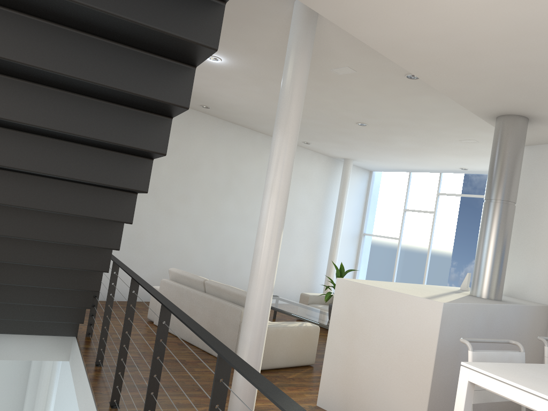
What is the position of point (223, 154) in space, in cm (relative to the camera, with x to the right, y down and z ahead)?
(-66, -83, 625)

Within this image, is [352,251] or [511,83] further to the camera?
[352,251]

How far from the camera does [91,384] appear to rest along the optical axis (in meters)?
2.83

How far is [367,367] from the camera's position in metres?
2.86

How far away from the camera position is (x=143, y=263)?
221 inches

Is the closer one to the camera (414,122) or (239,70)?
(239,70)

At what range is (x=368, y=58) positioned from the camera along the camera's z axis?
339 centimetres

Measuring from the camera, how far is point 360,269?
27.5 feet

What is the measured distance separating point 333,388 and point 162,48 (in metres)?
2.29

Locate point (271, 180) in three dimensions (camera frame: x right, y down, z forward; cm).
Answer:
(-1, -21, 266)

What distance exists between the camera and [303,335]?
12.8 ft

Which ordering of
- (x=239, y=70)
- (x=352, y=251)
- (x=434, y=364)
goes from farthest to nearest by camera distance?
(x=352, y=251) > (x=239, y=70) > (x=434, y=364)

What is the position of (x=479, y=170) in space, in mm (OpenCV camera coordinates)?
(2950, -673, 6802)

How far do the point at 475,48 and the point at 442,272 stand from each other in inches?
208

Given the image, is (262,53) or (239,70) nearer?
(262,53)

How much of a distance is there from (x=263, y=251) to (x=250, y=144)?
4.08 m

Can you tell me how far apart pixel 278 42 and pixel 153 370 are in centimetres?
239

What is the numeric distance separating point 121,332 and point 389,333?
2427 mm

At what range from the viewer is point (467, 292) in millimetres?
3807

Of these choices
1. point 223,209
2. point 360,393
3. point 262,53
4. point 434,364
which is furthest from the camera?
point 223,209

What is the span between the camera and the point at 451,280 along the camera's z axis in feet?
23.4

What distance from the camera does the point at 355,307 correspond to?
118 inches

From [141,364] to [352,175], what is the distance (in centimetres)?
556
